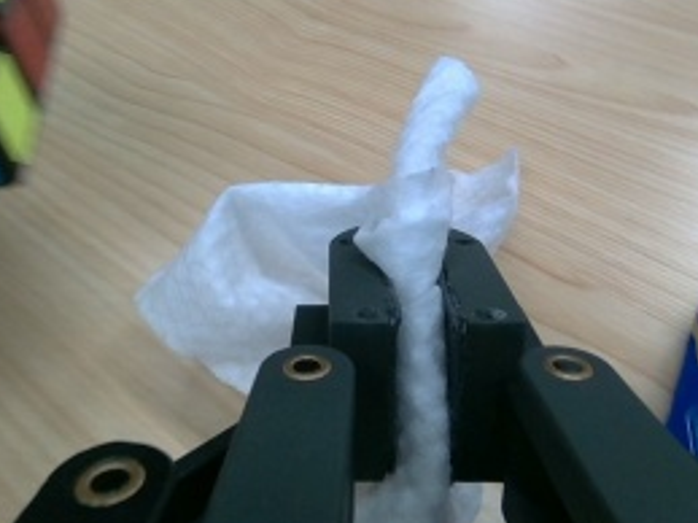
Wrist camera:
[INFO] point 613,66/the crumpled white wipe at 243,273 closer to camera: crumpled white wipe at 243,273
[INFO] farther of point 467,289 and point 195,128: point 195,128
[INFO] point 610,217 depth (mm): 167
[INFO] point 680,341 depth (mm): 141
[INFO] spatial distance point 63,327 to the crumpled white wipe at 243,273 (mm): 57
